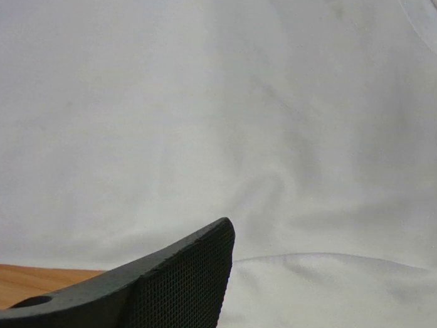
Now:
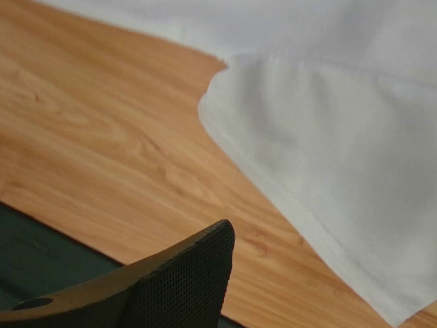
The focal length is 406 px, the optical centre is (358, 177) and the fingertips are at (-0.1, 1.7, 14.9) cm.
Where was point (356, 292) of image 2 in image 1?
out of view
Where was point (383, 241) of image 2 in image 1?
out of view
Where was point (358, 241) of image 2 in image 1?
out of view
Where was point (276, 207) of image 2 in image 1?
out of view
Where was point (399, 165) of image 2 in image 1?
[326, 313]
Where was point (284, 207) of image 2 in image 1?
out of view
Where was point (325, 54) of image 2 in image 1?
[243, 255]
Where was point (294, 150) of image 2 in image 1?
[246, 323]
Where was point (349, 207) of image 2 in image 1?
out of view
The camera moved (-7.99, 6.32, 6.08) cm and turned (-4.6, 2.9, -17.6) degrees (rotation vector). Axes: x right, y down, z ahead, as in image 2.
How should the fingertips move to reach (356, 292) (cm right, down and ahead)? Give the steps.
In image 1: out of view, so can't triangulate
Depth by eye ≈ 23.8 cm
Right of the camera = (x - centre x) * depth / focal length = (356 - 358) * 23.8 / 406 = -0.1 cm
Down from the camera = (y - centre y) * depth / focal length = (292 - 177) * 23.8 / 406 = 6.7 cm
From the fingertips = (right, down, depth) - fingertips = (-0.1, 6.7, 23.8) - (-0.1, 1.7, 14.9) = (0.0, 5.0, 8.9) cm
If I closed now, would that point be between the fingertips? no
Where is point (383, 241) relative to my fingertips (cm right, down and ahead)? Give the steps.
In image 1: out of view, so can't triangulate
Depth by eye ≈ 22.6 cm
Right of the camera = (x - centre x) * depth / focal length = (383 - 358) * 22.6 / 406 = 1.4 cm
Down from the camera = (y - centre y) * depth / focal length = (241 - 177) * 22.6 / 406 = 3.6 cm
From the fingertips = (right, down, depth) - fingertips = (1.4, 3.6, 22.6) - (-0.1, 1.7, 14.9) = (1.5, 1.9, 7.7) cm
If I closed now, would that point be between the fingertips? no
